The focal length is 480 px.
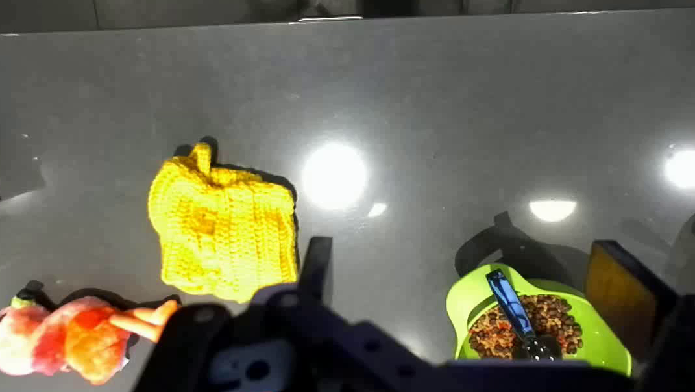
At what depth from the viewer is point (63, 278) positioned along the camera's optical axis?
2.063ft

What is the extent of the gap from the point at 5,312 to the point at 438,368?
27.69 inches

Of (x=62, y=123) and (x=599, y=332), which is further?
(x=62, y=123)

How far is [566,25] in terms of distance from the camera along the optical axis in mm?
483

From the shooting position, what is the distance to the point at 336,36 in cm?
50.8

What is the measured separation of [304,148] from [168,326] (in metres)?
0.450

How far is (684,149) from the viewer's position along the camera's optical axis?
0.505m

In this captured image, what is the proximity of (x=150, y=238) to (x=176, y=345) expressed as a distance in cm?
54.3

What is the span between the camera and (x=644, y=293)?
0.124m

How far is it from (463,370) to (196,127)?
0.510 m

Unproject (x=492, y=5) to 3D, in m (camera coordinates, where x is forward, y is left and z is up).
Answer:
(1.258, -0.387, 0.506)

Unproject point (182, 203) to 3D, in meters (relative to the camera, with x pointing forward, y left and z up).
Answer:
(0.529, 0.178, -0.008)

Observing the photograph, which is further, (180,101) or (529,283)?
(180,101)

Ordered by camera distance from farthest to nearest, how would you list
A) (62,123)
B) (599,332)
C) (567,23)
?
1. (62,123)
2. (599,332)
3. (567,23)

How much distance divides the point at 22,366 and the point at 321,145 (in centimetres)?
44.4

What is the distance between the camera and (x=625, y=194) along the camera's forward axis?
525 mm

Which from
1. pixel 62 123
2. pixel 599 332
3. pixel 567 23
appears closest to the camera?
pixel 567 23

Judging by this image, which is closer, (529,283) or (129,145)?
(529,283)

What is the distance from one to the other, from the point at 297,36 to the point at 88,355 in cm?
44.1

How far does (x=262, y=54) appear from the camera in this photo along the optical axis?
52.1 cm

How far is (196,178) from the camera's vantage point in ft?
1.726

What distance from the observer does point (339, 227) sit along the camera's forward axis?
1.867 ft

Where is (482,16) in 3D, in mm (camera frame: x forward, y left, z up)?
(490, -140, 185)
